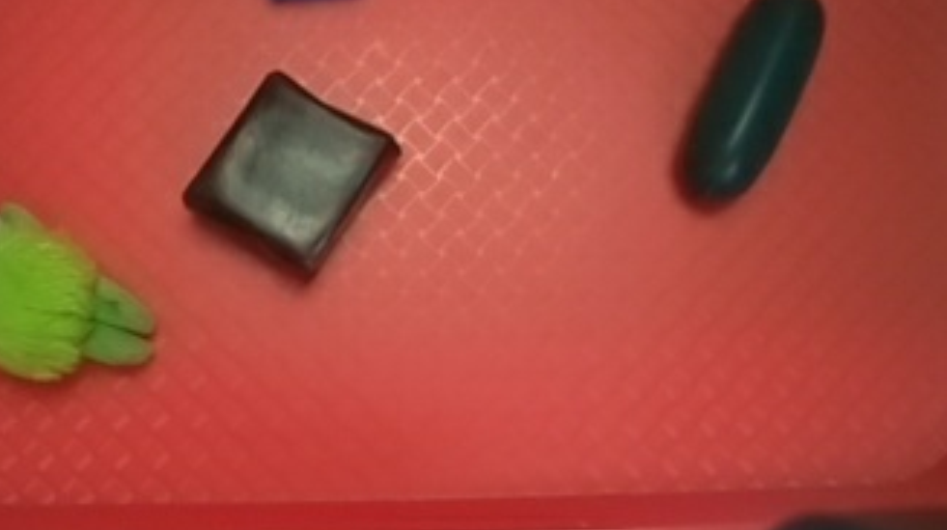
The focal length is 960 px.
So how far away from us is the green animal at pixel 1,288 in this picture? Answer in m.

0.244 meters

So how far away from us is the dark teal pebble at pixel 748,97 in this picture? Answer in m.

0.271 meters

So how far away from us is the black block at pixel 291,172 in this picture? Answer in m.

0.263 meters

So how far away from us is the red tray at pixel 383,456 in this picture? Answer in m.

0.278 meters

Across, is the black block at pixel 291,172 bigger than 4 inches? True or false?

False

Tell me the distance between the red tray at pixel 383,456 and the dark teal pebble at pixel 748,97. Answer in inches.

5.8 inches

